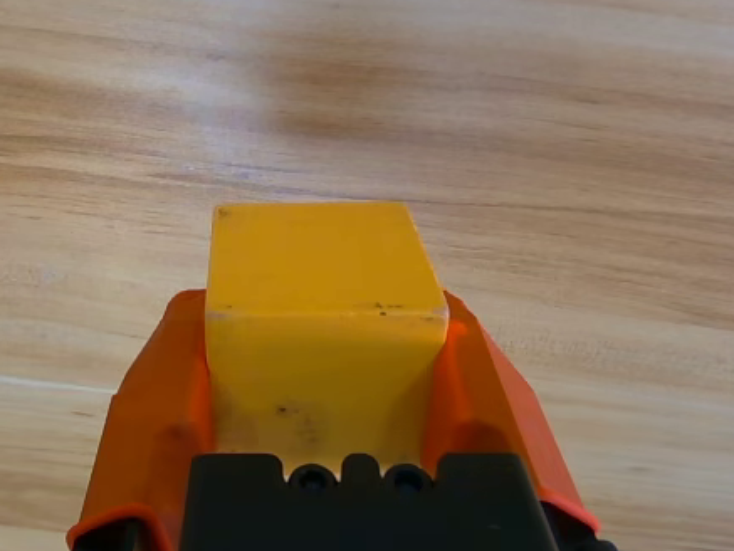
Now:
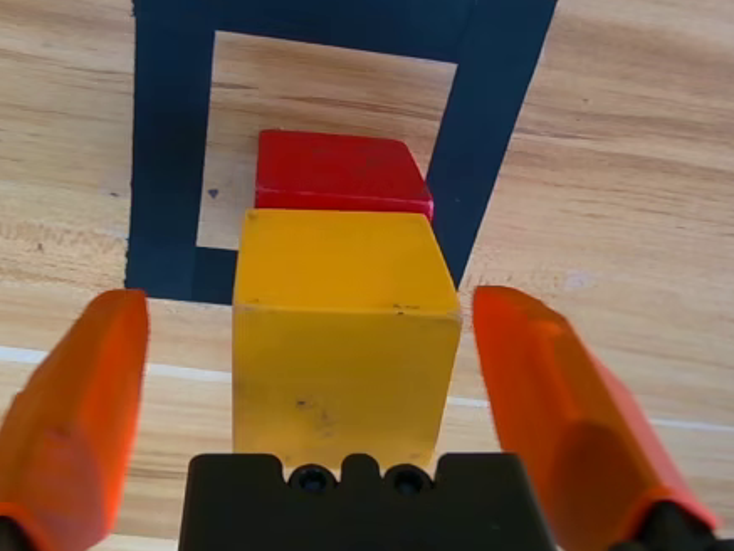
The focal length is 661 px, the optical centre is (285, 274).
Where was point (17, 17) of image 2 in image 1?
out of view
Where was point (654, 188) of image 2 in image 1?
[71, 194]
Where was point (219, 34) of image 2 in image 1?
out of view
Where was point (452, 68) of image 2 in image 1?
out of view
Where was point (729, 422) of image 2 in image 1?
hidden
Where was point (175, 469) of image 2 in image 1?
out of view
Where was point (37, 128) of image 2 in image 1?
out of view
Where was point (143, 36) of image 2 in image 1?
out of view
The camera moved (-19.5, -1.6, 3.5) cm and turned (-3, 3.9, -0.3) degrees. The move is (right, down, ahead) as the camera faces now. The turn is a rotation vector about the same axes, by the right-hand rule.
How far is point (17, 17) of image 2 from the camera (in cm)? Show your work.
Same point in image 1: out of view, so can't triangulate
Estimated depth ≈ 16.2 cm
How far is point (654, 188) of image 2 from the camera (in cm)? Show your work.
Same point in image 1: (71, 194)
Lens distortion: small
Without the rotation = (71, 194) rotated by (3, -3.9, 0.3) degrees = (19, 155)
Parallax in x = 19 − 654 = -635 px
Pixels from centre = 19 − 285 = -266 px
Depth = (focal length × move right − pixels from centre × move ahead) / parallax = (661 × (-19.5) − (-266) × 3.5) / (-635) = (-12889.5 − (-931)) / (-635) = -11958.5 / (-635) = 18.8 cm
